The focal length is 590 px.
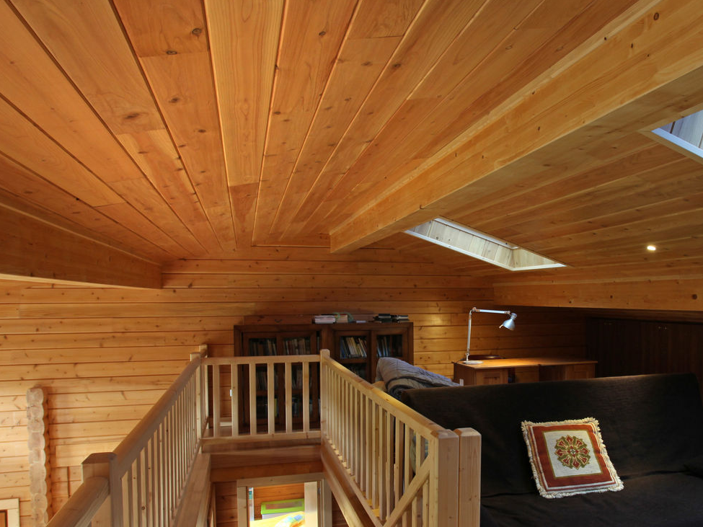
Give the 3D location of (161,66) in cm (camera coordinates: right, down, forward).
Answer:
(-37, -39, 129)

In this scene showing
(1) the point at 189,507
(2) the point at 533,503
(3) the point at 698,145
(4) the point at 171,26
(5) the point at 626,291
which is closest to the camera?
(4) the point at 171,26

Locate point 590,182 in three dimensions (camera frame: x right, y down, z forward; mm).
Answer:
(1142, -387, 2707)

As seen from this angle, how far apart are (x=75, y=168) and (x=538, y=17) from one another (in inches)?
57.2

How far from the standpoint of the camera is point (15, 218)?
2.44 m

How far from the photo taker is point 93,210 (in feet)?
8.87

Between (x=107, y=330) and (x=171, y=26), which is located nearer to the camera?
(x=171, y=26)

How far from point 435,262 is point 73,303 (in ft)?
12.0

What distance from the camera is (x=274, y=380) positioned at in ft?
17.8

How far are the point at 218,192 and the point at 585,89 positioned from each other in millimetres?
1752

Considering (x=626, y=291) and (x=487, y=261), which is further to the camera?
(x=487, y=261)

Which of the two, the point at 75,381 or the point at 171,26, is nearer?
the point at 171,26

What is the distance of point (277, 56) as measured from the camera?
1297mm

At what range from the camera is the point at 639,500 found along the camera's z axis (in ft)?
9.35

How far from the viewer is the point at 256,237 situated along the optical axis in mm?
5258

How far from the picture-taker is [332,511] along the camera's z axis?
5834mm

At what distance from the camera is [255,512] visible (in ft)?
27.2

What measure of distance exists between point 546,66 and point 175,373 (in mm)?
5386

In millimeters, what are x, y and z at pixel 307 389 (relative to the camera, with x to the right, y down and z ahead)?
(-339, 1027, 4768)

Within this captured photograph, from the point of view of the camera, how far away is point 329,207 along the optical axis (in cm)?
377

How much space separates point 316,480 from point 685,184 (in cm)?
381

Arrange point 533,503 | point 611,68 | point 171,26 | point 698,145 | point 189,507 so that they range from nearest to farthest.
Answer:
point 171,26
point 611,68
point 698,145
point 533,503
point 189,507

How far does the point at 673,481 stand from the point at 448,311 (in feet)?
12.3
